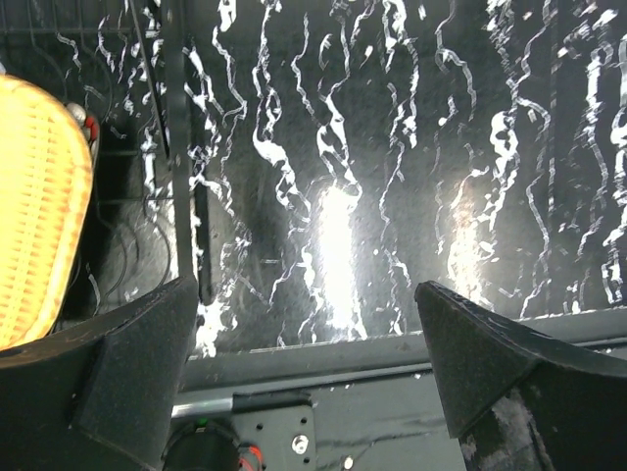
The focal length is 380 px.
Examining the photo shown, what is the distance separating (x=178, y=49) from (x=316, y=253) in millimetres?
194

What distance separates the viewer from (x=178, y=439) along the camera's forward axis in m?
0.316

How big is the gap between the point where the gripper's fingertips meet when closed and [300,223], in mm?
191

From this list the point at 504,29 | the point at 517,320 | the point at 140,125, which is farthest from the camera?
the point at 517,320

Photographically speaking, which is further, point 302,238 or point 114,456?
point 302,238

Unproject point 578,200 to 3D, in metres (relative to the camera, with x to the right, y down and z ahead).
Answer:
(0.262, -0.038, 0.375)

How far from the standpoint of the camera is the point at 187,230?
285mm

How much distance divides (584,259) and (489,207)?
121 millimetres

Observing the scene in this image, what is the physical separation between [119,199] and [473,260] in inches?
12.65

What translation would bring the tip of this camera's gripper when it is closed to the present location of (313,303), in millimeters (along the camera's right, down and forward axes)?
(0, 39, 197)

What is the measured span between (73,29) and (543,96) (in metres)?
0.409

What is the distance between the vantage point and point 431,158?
0.348 metres

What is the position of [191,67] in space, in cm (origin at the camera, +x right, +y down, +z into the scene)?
(-10.0, -14.0, 30.8)

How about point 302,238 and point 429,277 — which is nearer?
point 302,238

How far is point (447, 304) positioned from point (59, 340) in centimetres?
10.5

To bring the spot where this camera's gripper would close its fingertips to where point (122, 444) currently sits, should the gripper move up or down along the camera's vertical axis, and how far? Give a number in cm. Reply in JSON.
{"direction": "down", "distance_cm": 2.8}

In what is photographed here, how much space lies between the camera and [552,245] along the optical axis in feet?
1.235

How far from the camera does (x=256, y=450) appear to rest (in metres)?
0.346

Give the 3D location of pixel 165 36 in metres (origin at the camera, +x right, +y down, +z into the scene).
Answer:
(-0.098, -0.132, 0.248)

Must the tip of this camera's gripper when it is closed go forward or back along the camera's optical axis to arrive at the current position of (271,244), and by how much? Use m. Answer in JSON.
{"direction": "forward", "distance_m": 0.186}

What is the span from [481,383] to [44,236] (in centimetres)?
28.1

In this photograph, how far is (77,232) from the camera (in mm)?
258

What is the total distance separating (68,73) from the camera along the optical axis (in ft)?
0.969

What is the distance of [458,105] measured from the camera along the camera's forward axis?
0.346m

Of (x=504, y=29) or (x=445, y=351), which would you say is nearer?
(x=445, y=351)

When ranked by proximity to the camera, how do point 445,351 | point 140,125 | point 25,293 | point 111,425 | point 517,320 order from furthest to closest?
point 517,320 → point 140,125 → point 25,293 → point 445,351 → point 111,425

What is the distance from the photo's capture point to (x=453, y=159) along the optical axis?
1.152 feet
